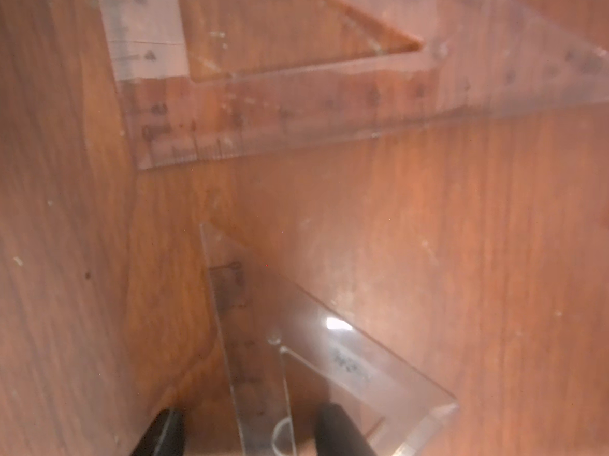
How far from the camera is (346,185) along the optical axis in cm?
8.8

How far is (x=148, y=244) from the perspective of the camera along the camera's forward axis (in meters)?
0.084

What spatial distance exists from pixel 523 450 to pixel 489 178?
8.4 cm

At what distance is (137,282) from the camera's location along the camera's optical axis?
0.281ft

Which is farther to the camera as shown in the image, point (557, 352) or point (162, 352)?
point (557, 352)

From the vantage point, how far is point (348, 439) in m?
0.081

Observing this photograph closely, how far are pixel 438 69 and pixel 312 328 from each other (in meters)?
0.068

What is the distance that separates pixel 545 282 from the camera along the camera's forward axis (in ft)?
0.345

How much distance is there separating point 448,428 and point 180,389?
0.081 m

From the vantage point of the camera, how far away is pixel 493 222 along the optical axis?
0.098 metres

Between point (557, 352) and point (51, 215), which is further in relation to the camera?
point (557, 352)

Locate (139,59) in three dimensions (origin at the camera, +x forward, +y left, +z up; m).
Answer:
(0.072, 0.037, 0.035)

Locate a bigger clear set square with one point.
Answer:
(301, 112)

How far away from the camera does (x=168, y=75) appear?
0.074m

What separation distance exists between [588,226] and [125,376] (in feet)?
0.425

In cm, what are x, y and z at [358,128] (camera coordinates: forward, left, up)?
(8.5, -1.2, 2.2)

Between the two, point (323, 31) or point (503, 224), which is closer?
point (323, 31)

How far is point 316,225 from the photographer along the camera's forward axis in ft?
0.294
